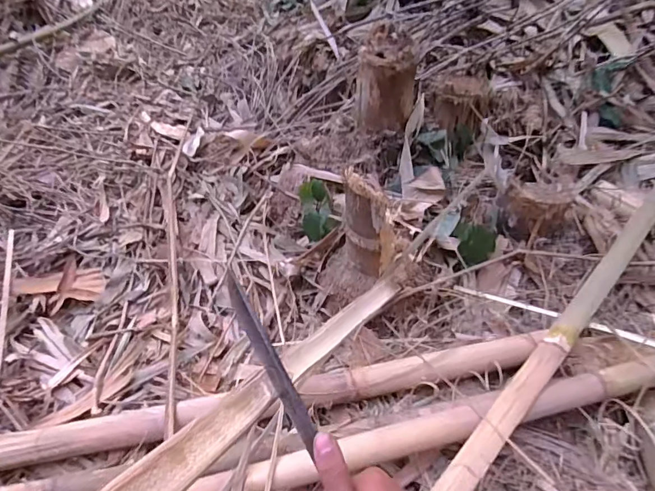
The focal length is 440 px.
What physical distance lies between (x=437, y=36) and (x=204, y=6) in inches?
68.94

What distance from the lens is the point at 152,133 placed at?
50.88 inches

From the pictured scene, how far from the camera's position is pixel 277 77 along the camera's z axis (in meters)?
1.391

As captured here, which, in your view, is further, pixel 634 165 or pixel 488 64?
pixel 488 64

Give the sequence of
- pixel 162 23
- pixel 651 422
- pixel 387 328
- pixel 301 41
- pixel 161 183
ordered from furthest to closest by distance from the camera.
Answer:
pixel 162 23 → pixel 301 41 → pixel 161 183 → pixel 387 328 → pixel 651 422

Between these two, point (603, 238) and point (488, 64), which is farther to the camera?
point (488, 64)

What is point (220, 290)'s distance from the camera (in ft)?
2.949

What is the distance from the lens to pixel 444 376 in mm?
676

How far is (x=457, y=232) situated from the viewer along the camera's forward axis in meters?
0.780

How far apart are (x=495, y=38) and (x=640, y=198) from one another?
1.777ft

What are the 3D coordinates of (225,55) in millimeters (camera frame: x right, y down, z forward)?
(-372, -695, 1611)

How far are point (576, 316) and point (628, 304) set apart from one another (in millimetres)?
168

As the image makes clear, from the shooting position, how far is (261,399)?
14.24 inches

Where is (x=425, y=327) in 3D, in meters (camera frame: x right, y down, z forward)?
(0.172, 0.144, 0.775)

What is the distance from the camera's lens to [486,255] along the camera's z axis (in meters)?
0.778

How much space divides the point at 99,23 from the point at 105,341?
1734 millimetres

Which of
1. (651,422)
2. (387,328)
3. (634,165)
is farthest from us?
(634,165)

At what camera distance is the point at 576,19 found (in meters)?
1.103

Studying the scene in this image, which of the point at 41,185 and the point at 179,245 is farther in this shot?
the point at 41,185

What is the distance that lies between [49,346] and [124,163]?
0.587 m

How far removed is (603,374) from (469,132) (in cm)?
56.0

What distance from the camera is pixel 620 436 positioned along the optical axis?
603mm

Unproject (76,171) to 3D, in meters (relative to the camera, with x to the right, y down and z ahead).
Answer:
(-0.685, -0.203, 1.204)
